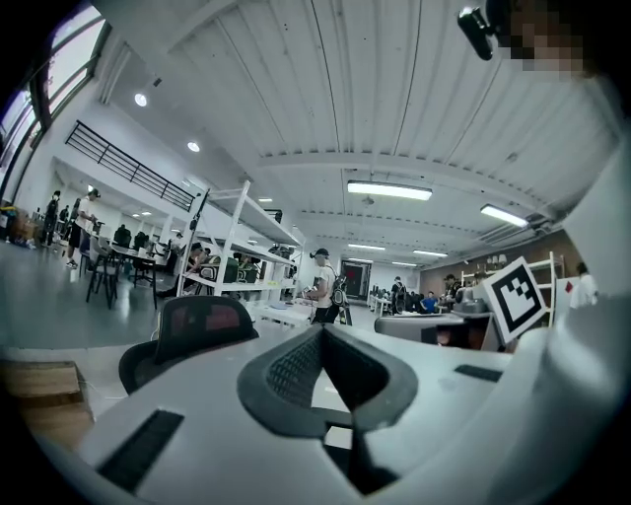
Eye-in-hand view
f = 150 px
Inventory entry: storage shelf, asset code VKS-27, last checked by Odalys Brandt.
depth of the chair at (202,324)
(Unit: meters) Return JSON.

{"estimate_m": 0.37}

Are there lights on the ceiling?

Yes, several lights are on the ceiling.

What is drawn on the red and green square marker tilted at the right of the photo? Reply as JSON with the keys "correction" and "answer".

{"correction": "The marker is black and white, not red and green.", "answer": "A blocky white pattern inside a black square"}

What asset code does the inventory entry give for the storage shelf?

VKS-27

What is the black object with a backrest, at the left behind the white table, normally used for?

Sitting on.

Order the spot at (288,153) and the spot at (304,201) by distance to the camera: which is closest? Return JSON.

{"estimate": "spot at (288,153)"}

